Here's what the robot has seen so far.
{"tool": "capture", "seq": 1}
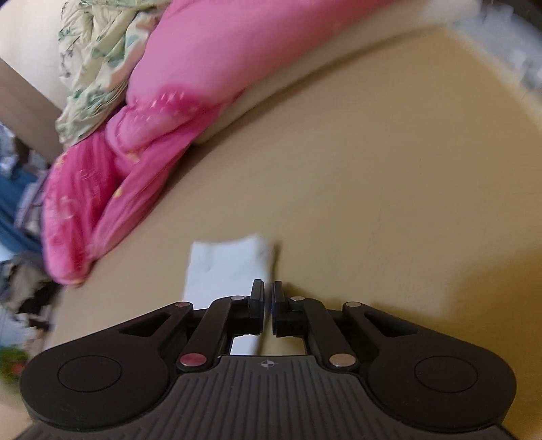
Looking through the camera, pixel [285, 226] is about 8.0 inches away.
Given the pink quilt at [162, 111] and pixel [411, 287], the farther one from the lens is the pink quilt at [162, 111].
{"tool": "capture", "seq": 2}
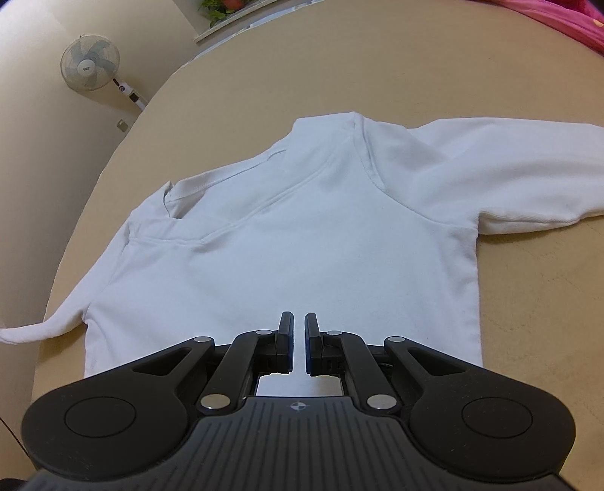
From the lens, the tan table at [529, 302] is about 5.8 inches away.
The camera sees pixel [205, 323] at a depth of 9.8 inches.
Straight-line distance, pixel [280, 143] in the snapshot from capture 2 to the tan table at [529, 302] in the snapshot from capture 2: 12.3 inches.
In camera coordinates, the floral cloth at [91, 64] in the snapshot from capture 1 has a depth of 15.4 inches.
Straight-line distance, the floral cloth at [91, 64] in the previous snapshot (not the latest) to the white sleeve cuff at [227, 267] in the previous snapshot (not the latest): 23.9 inches.
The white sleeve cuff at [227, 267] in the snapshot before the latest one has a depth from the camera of 7.7 inches.
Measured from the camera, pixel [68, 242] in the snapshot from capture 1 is 22.9 inches away.
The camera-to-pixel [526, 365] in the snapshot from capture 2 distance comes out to 5.1 inches.
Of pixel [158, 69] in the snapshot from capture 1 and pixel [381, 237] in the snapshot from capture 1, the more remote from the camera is pixel [158, 69] in the snapshot from capture 1.
